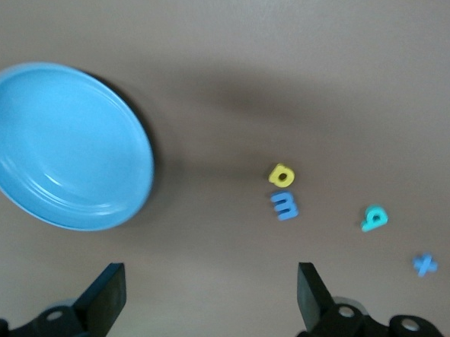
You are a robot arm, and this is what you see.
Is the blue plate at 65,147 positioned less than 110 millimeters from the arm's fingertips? No
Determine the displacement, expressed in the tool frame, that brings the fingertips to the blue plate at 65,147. 184 millimeters left, 58 millimeters up and 185 millimeters forward
